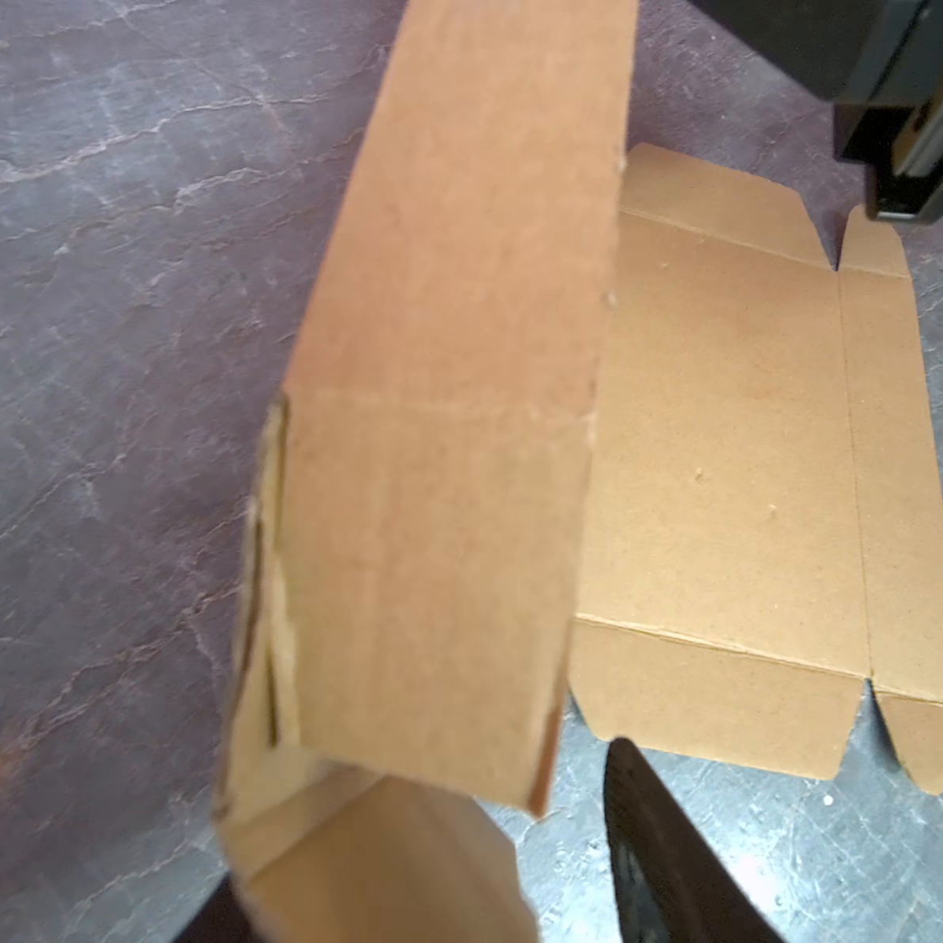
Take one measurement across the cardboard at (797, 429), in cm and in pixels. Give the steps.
Real size ≈ 24.4 cm
Edge pixels: (761, 767), (818, 236)
Apparent size = √((818 − 761)² + (767 − 236)²) = 534 px
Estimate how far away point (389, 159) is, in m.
0.071
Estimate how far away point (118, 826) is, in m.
0.160
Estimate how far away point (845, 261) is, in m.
0.279
